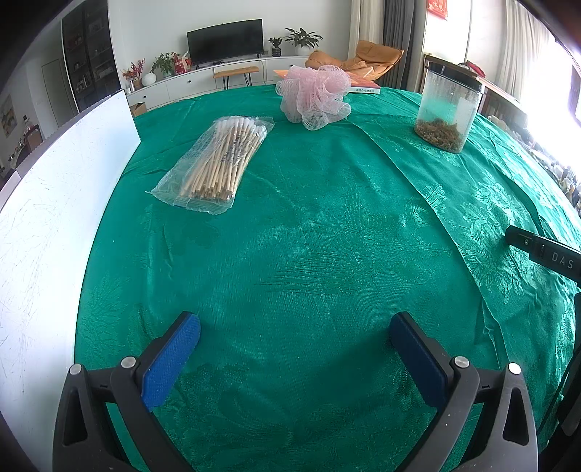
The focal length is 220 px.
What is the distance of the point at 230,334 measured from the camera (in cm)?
10.7

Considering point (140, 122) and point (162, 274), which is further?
point (140, 122)

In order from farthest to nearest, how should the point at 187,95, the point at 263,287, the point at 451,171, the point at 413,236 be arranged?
the point at 187,95 → the point at 451,171 → the point at 413,236 → the point at 263,287

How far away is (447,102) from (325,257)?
0.266m

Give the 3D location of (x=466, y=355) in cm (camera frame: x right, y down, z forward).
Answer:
(10.2, 6.3, 9.1)

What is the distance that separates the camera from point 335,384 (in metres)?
0.092

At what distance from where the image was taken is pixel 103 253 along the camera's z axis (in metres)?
0.137

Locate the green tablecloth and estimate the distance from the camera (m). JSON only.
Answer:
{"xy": [308, 236], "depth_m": 0.145}

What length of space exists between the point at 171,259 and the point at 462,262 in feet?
0.673

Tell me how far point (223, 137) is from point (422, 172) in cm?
20.3

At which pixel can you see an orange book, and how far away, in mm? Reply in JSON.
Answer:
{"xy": [359, 85], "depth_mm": 355}

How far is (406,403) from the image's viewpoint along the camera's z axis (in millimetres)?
81

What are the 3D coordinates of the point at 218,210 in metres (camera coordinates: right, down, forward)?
(-0.054, -0.029, 0.154)

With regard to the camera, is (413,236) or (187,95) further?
(187,95)

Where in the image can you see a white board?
[47,224]

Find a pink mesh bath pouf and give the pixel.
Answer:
[314, 98]

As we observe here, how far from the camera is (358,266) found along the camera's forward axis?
13.1 centimetres

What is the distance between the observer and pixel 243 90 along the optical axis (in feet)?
1.255

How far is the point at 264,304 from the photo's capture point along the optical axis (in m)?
0.117

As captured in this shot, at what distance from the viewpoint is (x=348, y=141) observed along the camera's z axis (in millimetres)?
224

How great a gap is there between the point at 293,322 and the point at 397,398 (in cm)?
6.9
